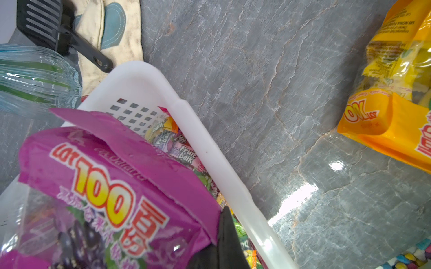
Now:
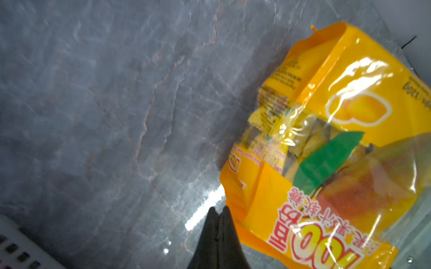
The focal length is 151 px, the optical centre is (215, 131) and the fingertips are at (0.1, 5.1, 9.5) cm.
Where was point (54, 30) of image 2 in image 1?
[228, 17]
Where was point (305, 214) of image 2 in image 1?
out of view
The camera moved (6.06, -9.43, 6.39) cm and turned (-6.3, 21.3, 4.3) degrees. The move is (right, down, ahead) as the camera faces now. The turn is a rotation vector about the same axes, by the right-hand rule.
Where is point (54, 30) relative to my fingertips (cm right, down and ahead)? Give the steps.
Same point in image 1: (228, 17)
Lens distortion: small
Without the rotation = (228, 17) rotated by (6.3, -21.3, -4.3) degrees = (158, -17)
Shift in x = 158 − 54 = 104 px
Pixels from centre = 158 − 215 = -57 px
Depth = (focal length × move right − pixels from centre × move ahead) / shift = (151 × 6.06 − (-57) × 6.39) / 104 = (915.06 − (-364.23)) / 104 = 1279.29 / 104 = 12.3 cm
Right of the camera ≈ -13.2 cm
Down from the camera ≈ -7.7 cm
From the fingertips = (right, down, depth) − fingertips = (-13.2, -7.7, 12.3) − (0.1, 5.1, 9.5) = (-13.3, -12.8, 2.8) cm
If I closed now, would that point be between the fingertips? no
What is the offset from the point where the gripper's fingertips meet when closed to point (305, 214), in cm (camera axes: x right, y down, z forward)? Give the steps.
Same point in image 1: out of view, so can't triangulate
Estimated depth ≈ 10.2 cm
Right of the camera ≈ 6.1 cm
Down from the camera ≈ 5.2 cm
From the fingertips = (right, down, depth) − fingertips = (6.1, 5.2, 10.2) − (0.1, 5.1, 9.5) = (6.0, 0.1, 0.7) cm
If I closed now, would that point be between the fingertips? no
